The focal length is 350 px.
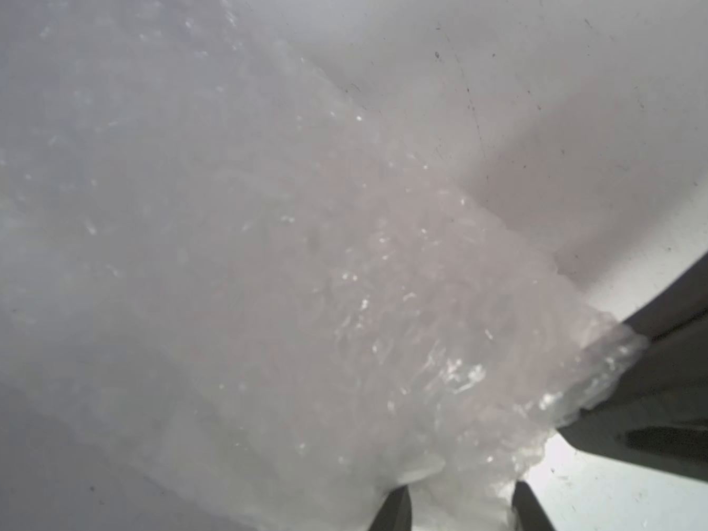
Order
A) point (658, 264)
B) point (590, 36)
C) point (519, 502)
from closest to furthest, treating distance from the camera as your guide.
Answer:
point (519, 502)
point (658, 264)
point (590, 36)

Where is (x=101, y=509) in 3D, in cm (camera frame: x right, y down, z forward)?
(-9.7, 9.0, 15.8)

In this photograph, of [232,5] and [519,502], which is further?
[232,5]

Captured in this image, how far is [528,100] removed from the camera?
0.170 metres

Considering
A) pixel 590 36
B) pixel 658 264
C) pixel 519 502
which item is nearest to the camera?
pixel 519 502

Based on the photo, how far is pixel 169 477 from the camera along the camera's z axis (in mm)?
157

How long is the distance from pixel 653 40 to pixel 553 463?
0.215 meters

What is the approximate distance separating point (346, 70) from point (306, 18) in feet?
0.101

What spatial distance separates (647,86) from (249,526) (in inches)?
10.83

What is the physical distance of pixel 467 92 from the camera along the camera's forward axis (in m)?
0.173

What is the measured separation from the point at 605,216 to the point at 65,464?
255mm

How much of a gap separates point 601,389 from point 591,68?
17.3 cm

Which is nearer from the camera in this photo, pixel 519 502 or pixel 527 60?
pixel 519 502

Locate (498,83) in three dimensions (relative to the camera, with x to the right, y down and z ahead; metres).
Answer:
(0.074, -0.087, 0.172)

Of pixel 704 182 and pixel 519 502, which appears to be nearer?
pixel 519 502

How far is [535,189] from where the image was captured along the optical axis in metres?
0.163

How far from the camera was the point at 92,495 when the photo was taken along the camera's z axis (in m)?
0.159

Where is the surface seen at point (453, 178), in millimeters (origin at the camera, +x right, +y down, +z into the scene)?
(49, -39, 167)

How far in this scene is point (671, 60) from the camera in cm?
16.6

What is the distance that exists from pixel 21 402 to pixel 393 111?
191 millimetres

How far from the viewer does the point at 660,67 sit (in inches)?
6.54

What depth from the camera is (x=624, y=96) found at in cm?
16.5

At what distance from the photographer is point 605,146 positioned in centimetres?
16.2
